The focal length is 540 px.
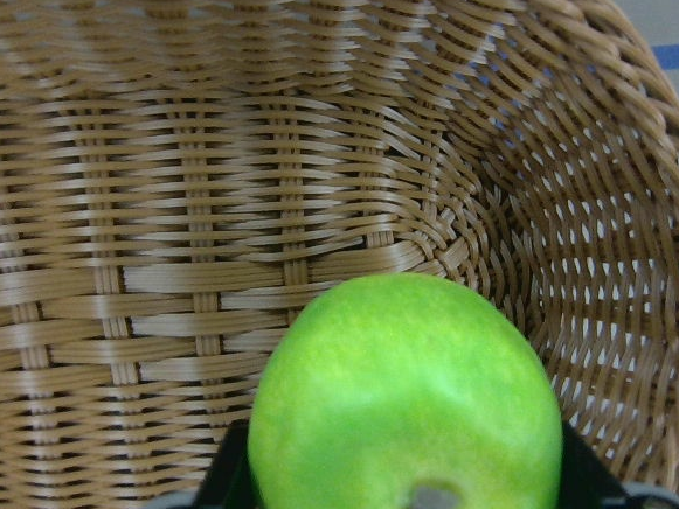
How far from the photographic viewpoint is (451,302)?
0.447ft

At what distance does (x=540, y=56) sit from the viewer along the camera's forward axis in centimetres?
16.0

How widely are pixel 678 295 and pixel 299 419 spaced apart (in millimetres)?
119

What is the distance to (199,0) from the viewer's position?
0.540 feet

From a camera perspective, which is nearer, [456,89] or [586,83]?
[586,83]

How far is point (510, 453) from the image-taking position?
119 mm

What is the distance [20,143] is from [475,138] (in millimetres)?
165

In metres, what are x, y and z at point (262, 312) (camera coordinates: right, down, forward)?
(-0.029, 0.022, 0.206)

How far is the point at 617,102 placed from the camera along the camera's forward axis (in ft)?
0.50

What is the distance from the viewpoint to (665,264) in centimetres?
16.3

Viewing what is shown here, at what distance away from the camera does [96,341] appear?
0.660ft

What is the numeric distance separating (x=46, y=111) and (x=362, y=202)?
117mm

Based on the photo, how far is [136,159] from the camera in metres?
0.20

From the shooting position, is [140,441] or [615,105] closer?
[615,105]

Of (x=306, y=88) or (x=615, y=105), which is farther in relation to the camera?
(x=306, y=88)

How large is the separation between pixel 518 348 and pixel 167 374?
0.429 feet

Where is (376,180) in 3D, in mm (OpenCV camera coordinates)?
(14, -28, 206)

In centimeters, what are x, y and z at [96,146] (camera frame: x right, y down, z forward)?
(-8.7, -3.9, 19.6)

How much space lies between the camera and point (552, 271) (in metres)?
0.21

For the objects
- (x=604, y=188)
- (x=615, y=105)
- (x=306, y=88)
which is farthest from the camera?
(x=306, y=88)

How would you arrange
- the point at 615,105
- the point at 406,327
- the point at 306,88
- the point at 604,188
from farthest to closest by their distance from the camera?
the point at 306,88 > the point at 604,188 > the point at 615,105 > the point at 406,327

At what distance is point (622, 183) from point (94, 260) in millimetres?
182

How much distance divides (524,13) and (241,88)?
10.0 centimetres
